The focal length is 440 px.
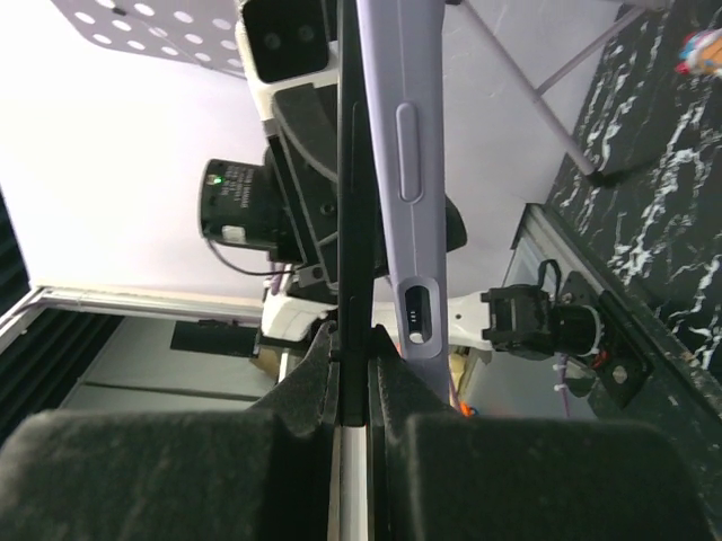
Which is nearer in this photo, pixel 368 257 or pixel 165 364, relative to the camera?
pixel 368 257

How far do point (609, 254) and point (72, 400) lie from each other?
141.54 inches

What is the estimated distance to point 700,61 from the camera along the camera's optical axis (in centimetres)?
39.4

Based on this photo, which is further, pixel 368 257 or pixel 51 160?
pixel 51 160

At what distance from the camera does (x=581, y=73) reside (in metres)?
0.643

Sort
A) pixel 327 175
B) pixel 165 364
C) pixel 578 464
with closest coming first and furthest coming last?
1. pixel 578 464
2. pixel 327 175
3. pixel 165 364

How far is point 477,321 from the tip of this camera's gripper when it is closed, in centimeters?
41.4

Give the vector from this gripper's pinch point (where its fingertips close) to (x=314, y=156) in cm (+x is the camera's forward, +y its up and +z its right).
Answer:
(4.3, 7.1, -1.9)

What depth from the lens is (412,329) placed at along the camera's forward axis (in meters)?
0.104

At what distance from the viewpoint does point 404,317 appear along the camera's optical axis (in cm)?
10.2

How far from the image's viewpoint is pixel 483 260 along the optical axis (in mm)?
860

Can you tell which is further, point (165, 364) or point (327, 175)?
point (165, 364)

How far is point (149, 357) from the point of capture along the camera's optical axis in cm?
347.7

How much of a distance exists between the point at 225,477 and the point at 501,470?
0.065ft

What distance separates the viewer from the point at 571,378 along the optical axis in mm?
608

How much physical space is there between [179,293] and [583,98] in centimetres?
80.2

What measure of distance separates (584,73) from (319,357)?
705 millimetres

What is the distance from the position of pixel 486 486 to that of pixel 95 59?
825mm

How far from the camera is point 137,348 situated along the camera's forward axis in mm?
3539

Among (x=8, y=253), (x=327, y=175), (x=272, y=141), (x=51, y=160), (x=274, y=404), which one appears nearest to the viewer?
(x=274, y=404)

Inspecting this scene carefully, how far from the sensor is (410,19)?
72mm

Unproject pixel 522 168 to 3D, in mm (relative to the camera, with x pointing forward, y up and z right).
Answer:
(757, 183, 277)

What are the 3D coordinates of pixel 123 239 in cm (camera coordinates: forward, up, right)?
(83.4, 6.7, -45.2)

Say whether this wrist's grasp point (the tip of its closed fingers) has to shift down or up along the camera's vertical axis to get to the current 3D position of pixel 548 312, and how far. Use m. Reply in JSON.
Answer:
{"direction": "down", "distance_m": 0.026}

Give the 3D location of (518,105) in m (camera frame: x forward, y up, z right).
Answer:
(0.698, 0.269, 0.249)

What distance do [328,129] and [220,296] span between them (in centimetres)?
76.1

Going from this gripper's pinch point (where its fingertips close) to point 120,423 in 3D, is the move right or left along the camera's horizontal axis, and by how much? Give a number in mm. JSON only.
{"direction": "left", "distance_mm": 17}
